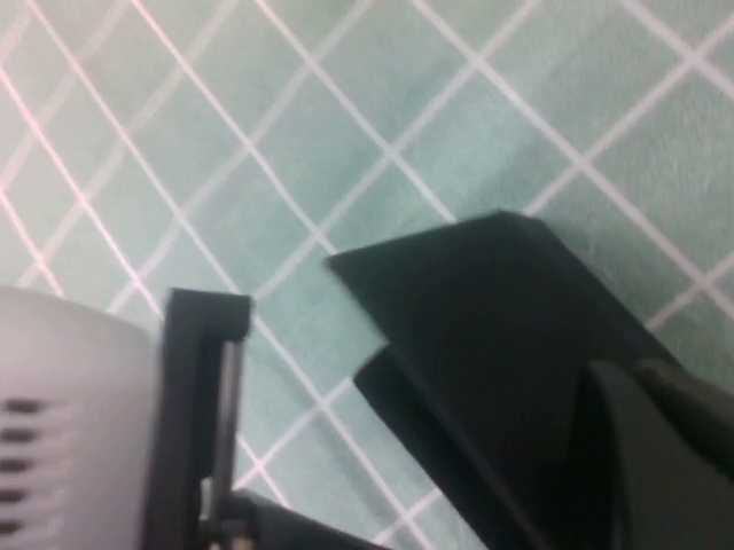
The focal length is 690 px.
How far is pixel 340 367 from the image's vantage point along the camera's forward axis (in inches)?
10.91

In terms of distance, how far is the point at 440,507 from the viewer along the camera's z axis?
9.61 inches

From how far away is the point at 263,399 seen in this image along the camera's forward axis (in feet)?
0.973

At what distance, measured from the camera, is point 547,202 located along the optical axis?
0.787 feet

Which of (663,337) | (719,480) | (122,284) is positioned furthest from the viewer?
(122,284)

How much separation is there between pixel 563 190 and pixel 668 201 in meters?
0.033

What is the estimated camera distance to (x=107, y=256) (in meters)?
0.359

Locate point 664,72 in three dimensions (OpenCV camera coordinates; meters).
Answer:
(0.096, -0.070, 0.224)

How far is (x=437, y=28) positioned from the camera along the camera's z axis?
0.886 ft

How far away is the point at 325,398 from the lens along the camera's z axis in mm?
279

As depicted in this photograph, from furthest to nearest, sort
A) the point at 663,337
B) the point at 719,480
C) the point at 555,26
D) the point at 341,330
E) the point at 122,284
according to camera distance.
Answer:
the point at 122,284 → the point at 341,330 → the point at 555,26 → the point at 663,337 → the point at 719,480

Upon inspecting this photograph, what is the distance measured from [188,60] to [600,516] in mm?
305

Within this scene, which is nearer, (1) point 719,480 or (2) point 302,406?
(1) point 719,480

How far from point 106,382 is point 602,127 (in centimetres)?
18.7

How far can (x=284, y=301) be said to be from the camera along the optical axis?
0.295m

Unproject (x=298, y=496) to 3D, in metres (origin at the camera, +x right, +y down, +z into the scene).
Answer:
(-0.027, 0.083, 0.281)

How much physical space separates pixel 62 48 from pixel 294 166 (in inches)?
7.54

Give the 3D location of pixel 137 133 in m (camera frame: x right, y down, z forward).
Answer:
(-0.116, -0.080, 0.357)

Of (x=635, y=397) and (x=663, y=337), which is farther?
(x=663, y=337)

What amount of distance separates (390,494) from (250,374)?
8.4 cm

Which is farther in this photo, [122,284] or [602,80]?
[122,284]

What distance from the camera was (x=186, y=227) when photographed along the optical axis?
331 millimetres

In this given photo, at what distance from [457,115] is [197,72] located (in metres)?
0.144
